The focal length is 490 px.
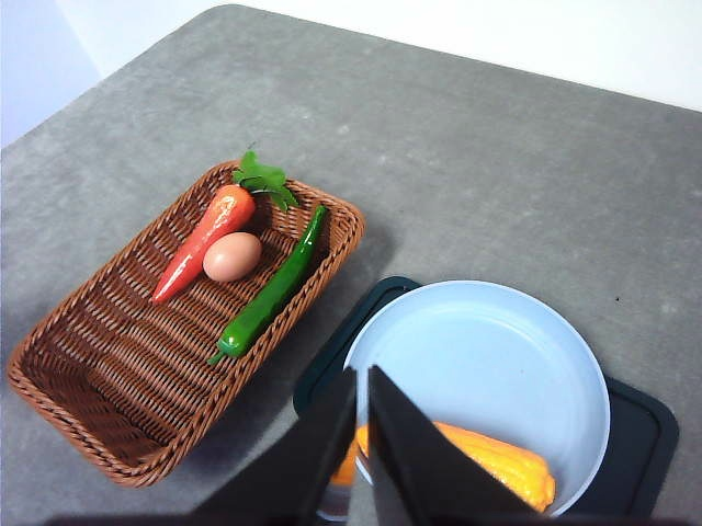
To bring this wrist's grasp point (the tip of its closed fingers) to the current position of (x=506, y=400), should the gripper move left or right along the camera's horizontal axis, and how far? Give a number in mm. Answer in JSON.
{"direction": "right", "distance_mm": 116}

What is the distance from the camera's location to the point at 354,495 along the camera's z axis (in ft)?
1.227

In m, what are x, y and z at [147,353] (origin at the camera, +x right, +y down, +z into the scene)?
(-0.198, 0.086, 0.463)

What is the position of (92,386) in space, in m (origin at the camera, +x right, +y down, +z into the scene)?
(-0.241, 0.113, 0.450)

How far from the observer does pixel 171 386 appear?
0.439 meters

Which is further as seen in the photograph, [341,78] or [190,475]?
[341,78]

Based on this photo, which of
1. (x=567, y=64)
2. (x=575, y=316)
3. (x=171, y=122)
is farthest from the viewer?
(x=171, y=122)

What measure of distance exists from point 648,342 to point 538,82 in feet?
1.264

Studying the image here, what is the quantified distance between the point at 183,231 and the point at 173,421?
0.193m

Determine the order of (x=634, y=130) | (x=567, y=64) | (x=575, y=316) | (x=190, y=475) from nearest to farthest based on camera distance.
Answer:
(x=190, y=475), (x=575, y=316), (x=634, y=130), (x=567, y=64)

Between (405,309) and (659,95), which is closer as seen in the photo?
(405,309)

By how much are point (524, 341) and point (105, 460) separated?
333 mm

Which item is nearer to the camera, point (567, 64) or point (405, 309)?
point (405, 309)

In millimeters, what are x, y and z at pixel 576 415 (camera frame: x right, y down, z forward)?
(163, 116, 373)

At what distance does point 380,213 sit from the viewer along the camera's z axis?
21.60 inches

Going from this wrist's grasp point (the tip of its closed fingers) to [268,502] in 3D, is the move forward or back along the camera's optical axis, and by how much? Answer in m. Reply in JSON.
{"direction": "back", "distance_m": 0.056}

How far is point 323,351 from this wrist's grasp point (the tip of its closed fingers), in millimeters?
328

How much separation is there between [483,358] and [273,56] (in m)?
0.596

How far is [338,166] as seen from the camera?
605 mm

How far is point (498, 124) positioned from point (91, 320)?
1.640ft

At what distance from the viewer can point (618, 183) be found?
0.529 meters

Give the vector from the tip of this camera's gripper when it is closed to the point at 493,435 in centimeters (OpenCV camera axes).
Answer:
(10.2, 10.5, 26.0)

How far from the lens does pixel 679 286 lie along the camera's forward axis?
1.464ft

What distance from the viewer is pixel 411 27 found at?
737 mm

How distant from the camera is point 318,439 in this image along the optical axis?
0.274 feet

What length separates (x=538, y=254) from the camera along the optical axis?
1.601 ft

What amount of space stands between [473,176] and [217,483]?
1.322 feet
